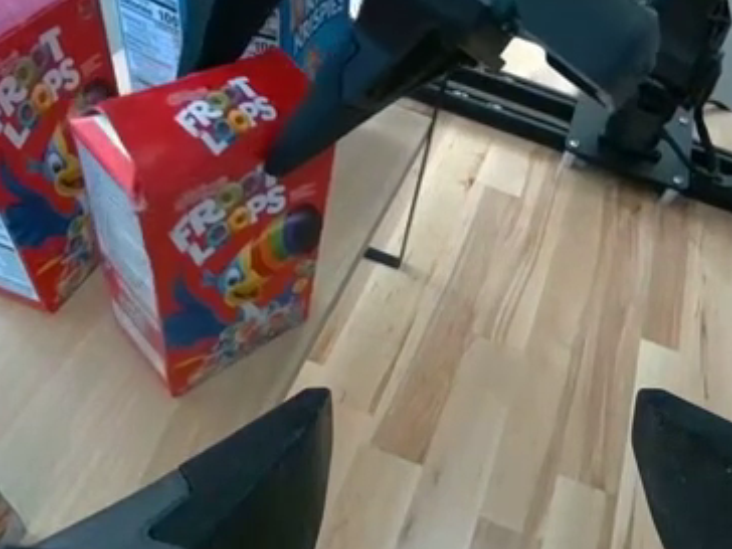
<question>Should a rope on the red cereal box near (208, 224) be pulled rightwards to centre it in the frame? Format: JSON</question>
<answer>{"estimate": "yes"}</answer>
<question>If an object at the centre and the red cereal box near (208, 224) were listed from right to left, would the red cereal box near (208, 224) be listed after or before the centre object? Format: JSON</question>
<answer>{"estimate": "after"}</answer>
